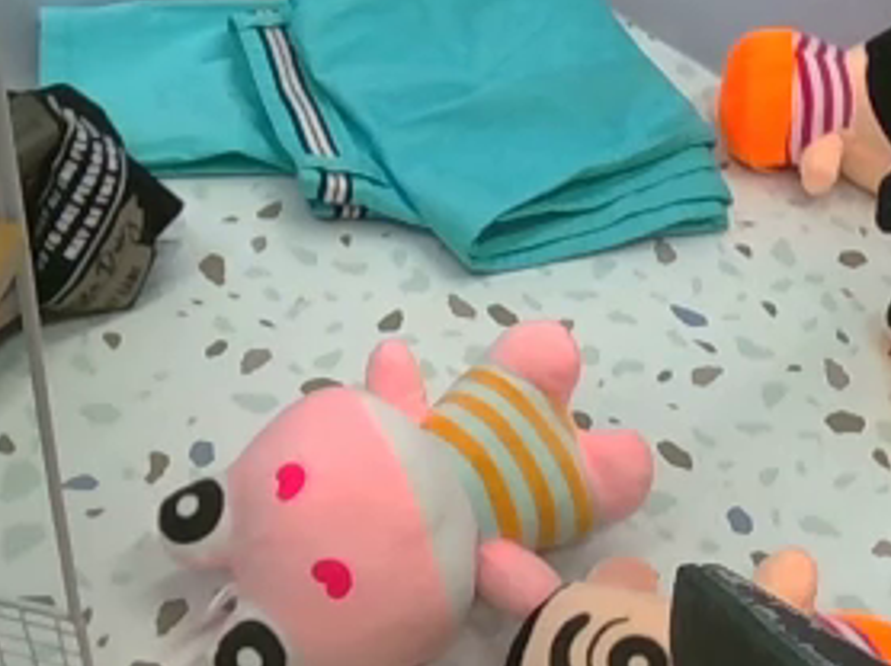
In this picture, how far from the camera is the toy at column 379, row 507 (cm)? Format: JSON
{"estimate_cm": 46.5}
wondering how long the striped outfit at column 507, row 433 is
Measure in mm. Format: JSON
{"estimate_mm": 84}
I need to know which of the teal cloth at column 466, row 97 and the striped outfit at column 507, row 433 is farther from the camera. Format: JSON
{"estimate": "teal cloth"}
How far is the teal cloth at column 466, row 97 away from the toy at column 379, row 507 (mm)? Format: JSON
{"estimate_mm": 335}
